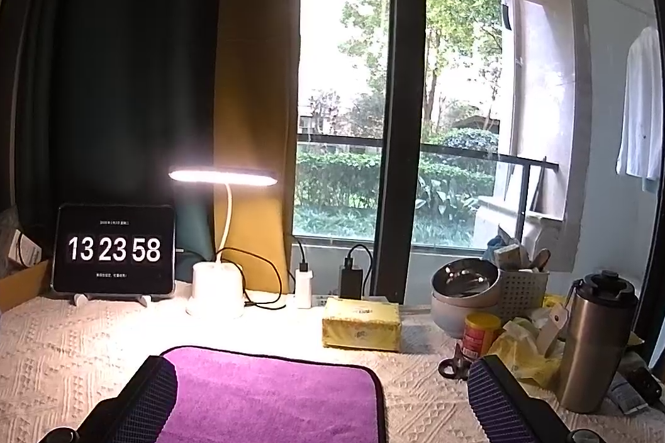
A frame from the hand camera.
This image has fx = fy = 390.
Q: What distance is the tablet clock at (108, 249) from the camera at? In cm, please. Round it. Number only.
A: 66
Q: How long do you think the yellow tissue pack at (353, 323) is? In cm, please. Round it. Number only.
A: 12
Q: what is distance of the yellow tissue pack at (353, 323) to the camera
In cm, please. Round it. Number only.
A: 57
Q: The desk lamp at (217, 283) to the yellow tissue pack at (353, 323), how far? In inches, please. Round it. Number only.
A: 10
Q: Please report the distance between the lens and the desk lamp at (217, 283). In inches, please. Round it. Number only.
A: 27
